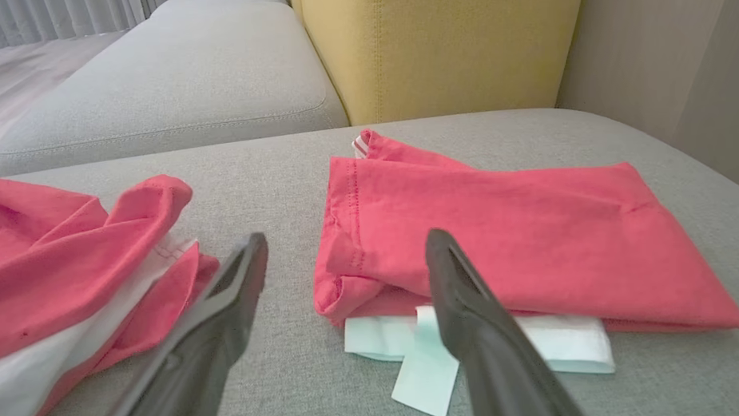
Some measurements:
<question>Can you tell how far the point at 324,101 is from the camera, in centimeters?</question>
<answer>approximately 64.0 centimeters</answer>
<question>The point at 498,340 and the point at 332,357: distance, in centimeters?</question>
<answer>approximately 13.5 centimeters</answer>
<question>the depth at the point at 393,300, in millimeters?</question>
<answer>approximately 200 millimeters</answer>
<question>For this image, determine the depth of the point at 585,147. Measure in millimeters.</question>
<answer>approximately 385 millimeters</answer>
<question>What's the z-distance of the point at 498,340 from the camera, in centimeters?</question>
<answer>approximately 7.7 centimeters</answer>
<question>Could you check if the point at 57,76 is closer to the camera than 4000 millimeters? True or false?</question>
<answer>true</answer>
